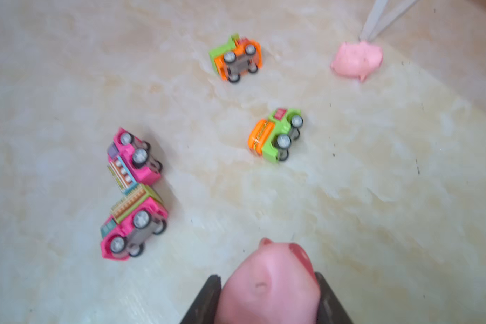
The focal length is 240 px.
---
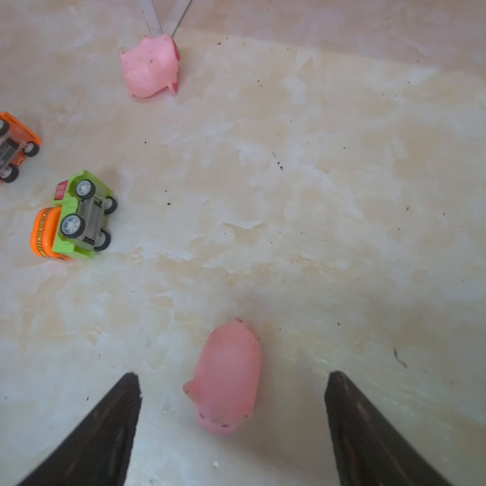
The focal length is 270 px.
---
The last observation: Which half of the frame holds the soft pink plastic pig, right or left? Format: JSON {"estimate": "left"}
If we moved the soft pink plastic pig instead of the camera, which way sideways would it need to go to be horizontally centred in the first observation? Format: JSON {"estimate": "left"}
